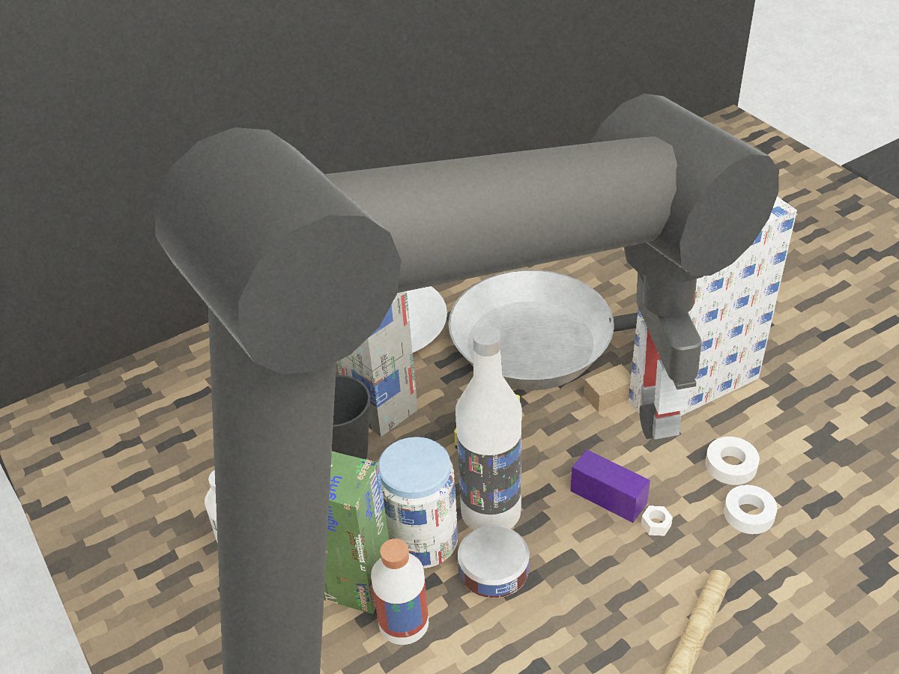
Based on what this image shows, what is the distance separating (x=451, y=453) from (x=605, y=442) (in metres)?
0.208

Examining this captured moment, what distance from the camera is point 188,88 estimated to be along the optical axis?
1.356 meters

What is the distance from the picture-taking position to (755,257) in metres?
1.274

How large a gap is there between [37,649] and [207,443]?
852 millimetres

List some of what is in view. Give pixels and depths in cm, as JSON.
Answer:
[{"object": "can", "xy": [493, 562], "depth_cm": 120.6}, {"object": "nut", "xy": [658, 514], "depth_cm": 128.0}]

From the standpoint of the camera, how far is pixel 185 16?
51.10 inches

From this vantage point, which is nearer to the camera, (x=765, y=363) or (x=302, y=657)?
(x=302, y=657)

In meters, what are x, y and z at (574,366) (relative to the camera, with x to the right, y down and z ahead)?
(0.180, 0.043, 1.485)

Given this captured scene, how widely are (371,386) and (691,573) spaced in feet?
1.517

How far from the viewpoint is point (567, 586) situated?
3.997 ft

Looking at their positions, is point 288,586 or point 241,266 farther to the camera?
point 288,586

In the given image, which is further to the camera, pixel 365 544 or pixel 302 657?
pixel 365 544

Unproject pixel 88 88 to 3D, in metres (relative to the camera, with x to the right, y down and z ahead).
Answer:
(-0.450, -0.309, 1.281)

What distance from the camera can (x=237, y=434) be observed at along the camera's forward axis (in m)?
0.667

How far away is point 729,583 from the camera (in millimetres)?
1195

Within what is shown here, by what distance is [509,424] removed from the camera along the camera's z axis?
3.792ft

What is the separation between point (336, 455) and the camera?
111.8 cm

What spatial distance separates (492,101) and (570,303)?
1.179 feet
